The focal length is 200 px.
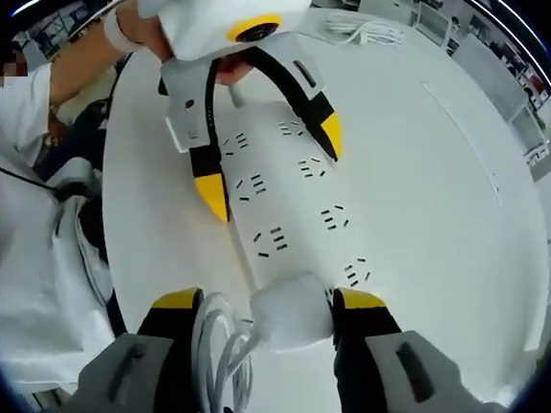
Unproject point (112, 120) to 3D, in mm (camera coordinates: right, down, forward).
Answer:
(-257, -137, 222)

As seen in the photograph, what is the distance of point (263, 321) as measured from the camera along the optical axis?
87mm

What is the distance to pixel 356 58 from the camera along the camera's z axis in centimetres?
28.1

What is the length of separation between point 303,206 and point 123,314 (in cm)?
20.4

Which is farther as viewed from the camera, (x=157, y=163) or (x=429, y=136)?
(x=429, y=136)

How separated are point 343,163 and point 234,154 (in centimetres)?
11.0

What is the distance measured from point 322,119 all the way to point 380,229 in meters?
0.12

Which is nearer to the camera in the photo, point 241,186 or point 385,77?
point 241,186

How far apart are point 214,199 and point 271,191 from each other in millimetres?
45

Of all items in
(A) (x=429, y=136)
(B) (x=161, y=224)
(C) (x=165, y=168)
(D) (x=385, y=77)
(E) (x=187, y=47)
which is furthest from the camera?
(D) (x=385, y=77)

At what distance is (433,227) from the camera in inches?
7.03

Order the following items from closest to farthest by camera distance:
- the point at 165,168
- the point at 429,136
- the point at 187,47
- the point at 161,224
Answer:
the point at 187,47, the point at 161,224, the point at 165,168, the point at 429,136

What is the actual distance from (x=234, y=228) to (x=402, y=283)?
170 mm

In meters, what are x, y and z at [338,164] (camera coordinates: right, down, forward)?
(0.064, -0.042, 0.198)

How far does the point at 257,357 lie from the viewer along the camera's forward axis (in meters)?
0.14

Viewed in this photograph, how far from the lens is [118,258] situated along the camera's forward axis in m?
0.16

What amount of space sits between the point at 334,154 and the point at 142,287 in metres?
0.22

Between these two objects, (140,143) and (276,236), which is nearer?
(276,236)

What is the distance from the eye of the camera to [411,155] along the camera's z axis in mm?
209

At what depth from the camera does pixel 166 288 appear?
153mm

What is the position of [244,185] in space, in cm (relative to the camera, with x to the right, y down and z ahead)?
(-2.5, -1.7, 16.2)

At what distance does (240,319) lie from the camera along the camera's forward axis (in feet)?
0.49

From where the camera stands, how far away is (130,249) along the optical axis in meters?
0.16
